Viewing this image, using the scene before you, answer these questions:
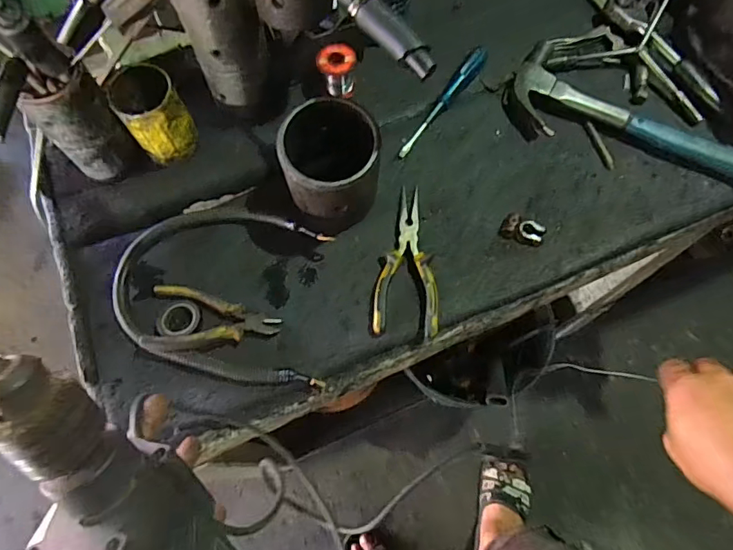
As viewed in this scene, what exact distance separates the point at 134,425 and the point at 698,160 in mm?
667

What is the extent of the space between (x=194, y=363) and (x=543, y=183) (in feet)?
1.58

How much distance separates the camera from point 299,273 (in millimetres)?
598

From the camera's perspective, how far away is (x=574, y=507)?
1190 mm

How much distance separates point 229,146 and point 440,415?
2.788ft

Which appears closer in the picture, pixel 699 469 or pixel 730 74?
pixel 699 469

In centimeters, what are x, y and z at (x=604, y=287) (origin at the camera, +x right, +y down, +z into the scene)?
(41.6, 2.0, 85.6)

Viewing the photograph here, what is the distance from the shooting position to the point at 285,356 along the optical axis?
561mm

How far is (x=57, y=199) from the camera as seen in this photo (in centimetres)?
59.5

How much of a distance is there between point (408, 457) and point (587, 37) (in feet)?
3.18

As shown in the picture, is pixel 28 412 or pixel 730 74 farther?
pixel 730 74

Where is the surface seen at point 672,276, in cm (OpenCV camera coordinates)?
(78.3, 0.2, 125.5)

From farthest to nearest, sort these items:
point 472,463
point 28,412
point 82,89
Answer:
point 472,463, point 82,89, point 28,412

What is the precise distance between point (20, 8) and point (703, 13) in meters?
1.79

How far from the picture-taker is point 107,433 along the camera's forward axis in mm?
256

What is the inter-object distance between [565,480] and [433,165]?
94.7cm

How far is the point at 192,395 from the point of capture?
1.788ft

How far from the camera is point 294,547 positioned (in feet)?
3.75

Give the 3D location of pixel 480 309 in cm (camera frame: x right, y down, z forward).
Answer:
(13.8, 4.1, 59.6)

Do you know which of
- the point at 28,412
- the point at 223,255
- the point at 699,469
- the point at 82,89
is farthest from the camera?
the point at 223,255

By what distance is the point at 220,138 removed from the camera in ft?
2.11

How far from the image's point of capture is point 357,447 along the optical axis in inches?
47.12

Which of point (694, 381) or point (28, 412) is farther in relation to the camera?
point (694, 381)
